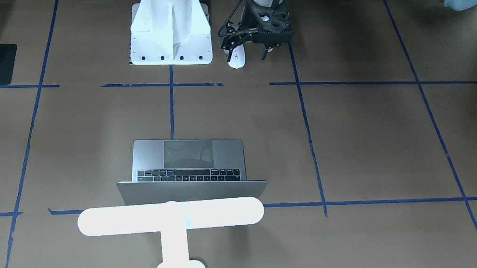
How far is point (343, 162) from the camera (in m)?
0.917
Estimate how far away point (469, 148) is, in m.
0.960
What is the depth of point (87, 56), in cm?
102.5
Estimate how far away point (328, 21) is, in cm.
113.5
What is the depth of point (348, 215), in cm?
84.9
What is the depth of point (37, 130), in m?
0.913
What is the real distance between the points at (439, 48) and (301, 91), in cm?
56.1
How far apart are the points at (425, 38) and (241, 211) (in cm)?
110.9
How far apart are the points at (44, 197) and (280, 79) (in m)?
0.776
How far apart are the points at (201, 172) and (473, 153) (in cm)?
81.2
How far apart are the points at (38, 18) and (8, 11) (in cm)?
11.4
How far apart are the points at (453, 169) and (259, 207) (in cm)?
77.9
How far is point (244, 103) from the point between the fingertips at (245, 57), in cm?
19.6
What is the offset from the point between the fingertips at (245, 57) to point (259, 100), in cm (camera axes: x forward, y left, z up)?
18.5, -7.0, -6.7
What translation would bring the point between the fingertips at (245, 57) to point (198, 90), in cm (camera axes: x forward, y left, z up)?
19.5, 11.5, -3.4
